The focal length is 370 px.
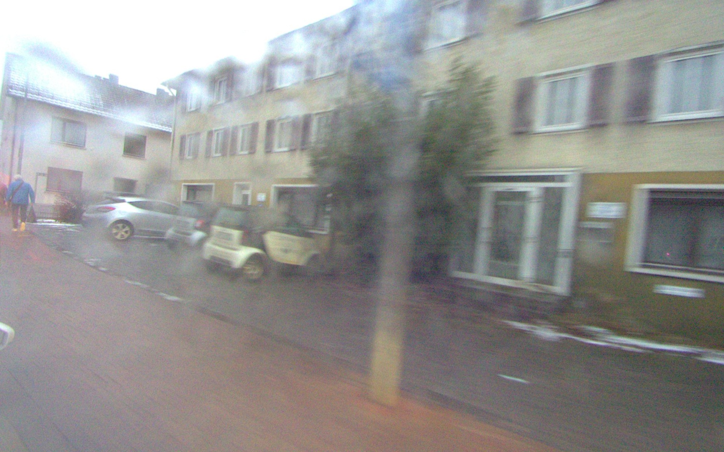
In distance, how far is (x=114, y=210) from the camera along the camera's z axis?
11634 mm

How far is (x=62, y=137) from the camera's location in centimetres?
2134

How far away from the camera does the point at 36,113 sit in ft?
66.7

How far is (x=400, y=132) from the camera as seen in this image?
311 cm

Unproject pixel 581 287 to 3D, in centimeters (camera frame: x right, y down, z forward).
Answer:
(447, 101, 763)

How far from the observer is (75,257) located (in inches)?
334

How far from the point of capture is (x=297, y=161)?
1344cm

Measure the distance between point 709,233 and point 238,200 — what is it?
14973 mm

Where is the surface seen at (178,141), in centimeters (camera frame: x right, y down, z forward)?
(-982, -482, 1977)

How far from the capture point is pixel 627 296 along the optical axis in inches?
281

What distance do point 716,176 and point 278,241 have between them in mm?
8227

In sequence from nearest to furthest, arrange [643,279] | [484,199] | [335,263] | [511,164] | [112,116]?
[643,279]
[511,164]
[484,199]
[335,263]
[112,116]

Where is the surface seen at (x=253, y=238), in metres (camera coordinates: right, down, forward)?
(-2.28, 0.06, 7.73)

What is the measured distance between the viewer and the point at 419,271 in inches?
314

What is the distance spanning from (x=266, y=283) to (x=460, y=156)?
467 cm

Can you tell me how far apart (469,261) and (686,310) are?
15.6 feet

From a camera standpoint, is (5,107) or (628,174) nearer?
(628,174)

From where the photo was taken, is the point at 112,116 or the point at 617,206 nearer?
the point at 617,206

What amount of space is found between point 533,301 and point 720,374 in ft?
8.30

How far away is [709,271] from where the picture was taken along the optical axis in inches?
259

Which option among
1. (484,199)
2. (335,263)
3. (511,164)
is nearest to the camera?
(511,164)

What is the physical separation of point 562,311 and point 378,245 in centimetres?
387

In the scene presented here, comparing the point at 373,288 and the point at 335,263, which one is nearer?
the point at 373,288
